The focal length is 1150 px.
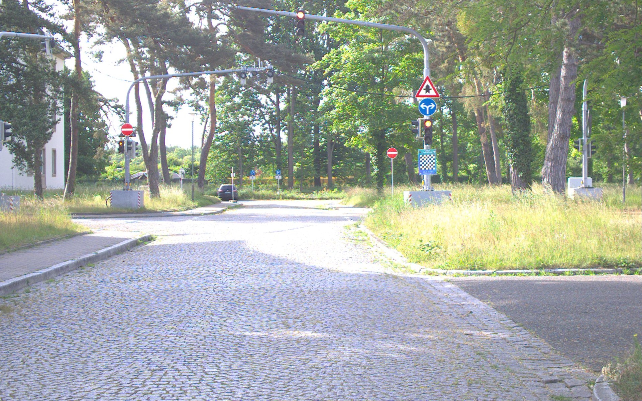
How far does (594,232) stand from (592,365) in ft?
38.4

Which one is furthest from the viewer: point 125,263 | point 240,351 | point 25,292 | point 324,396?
point 125,263

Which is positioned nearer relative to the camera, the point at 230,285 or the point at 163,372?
the point at 163,372

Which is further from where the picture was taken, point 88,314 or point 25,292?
point 25,292

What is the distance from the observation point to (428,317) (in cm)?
1292

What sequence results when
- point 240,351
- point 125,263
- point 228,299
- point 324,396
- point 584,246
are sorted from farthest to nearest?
1. point 125,263
2. point 584,246
3. point 228,299
4. point 240,351
5. point 324,396

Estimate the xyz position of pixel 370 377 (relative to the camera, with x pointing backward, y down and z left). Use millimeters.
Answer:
(-8839, 1391, -397)

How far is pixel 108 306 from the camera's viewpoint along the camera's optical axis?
13.7 metres

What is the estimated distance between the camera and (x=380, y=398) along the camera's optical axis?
26.6 ft

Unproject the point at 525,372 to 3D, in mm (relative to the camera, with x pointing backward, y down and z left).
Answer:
(-9446, 1442, -1703)

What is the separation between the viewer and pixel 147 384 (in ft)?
28.1

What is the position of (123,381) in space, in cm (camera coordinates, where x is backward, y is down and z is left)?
(-861, 138, 147)

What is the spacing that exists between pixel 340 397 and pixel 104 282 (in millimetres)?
9833

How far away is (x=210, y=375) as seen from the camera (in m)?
8.89

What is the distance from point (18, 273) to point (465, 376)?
34.9 ft

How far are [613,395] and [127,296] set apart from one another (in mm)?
8434

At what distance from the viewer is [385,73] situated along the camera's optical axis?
68776 mm

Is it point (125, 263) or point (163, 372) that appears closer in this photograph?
point (163, 372)

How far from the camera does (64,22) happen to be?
5375cm

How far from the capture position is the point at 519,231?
23.1m

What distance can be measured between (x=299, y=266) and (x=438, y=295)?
469cm

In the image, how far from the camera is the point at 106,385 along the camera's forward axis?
27.8ft

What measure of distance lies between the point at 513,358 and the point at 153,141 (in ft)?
174
